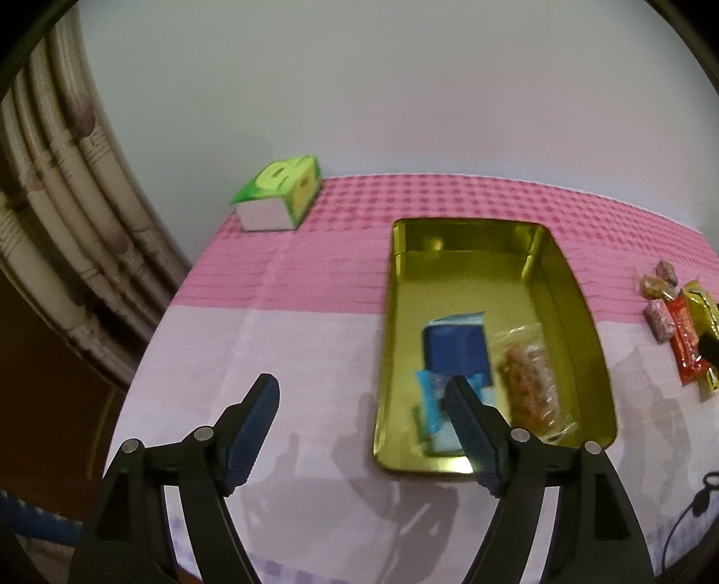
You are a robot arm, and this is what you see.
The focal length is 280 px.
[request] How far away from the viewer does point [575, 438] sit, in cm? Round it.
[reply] 15
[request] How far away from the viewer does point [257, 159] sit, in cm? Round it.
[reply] 45
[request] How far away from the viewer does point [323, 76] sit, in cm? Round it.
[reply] 32
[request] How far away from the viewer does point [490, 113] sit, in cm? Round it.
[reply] 32
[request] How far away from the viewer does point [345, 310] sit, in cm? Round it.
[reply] 27
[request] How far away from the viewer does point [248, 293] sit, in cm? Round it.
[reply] 30
